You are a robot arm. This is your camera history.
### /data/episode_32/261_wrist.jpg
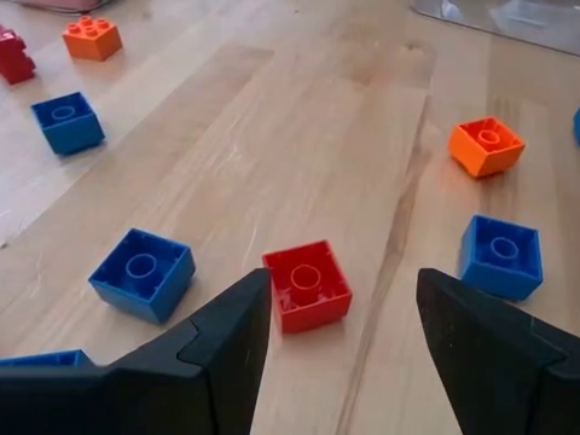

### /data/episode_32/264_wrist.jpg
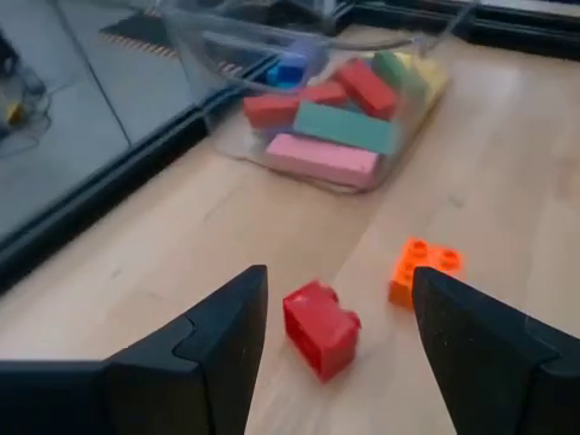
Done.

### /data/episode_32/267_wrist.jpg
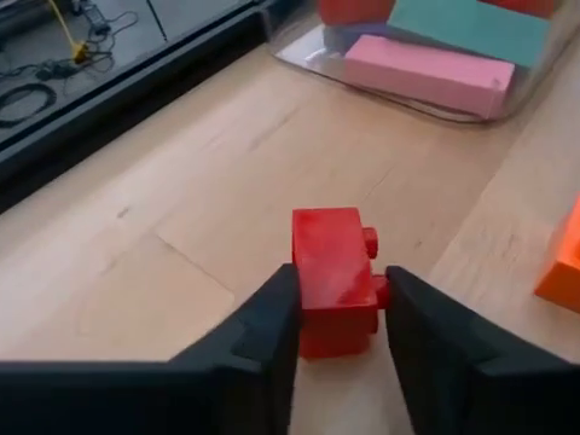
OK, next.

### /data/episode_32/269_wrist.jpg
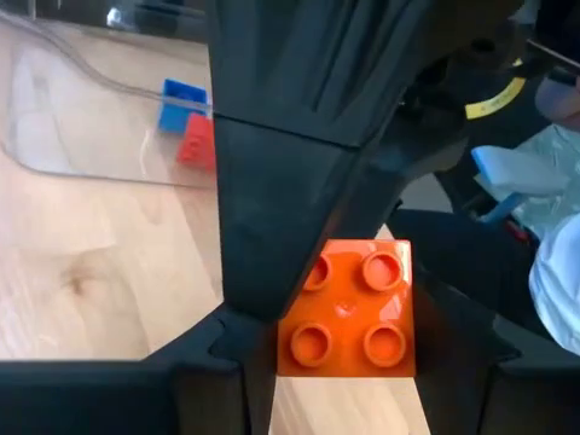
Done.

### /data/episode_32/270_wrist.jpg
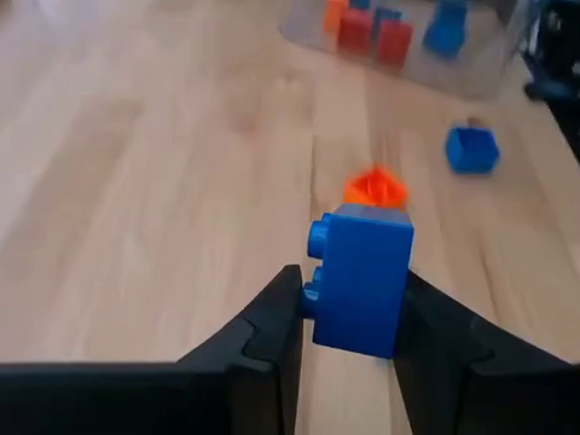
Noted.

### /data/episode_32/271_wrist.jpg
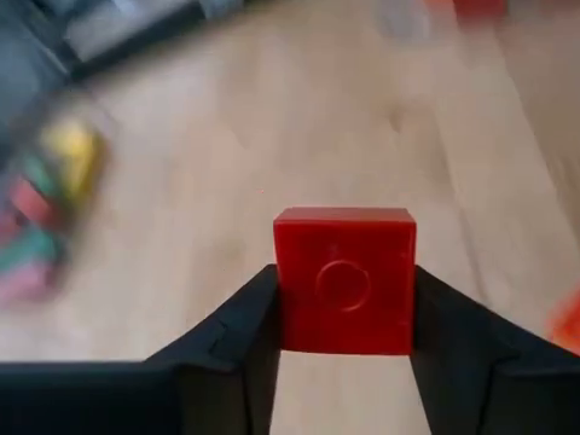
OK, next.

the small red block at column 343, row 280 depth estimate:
8.6 centimetres
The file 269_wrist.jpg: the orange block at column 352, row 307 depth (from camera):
9.1 centimetres
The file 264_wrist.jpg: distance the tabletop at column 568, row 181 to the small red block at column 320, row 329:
22.0 centimetres
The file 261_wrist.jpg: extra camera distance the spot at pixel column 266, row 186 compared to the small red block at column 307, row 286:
6.0 centimetres
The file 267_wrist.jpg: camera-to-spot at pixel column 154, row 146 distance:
19.0 centimetres
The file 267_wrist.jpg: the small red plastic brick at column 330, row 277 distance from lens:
10.0 centimetres
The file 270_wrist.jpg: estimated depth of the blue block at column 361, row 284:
8.6 centimetres
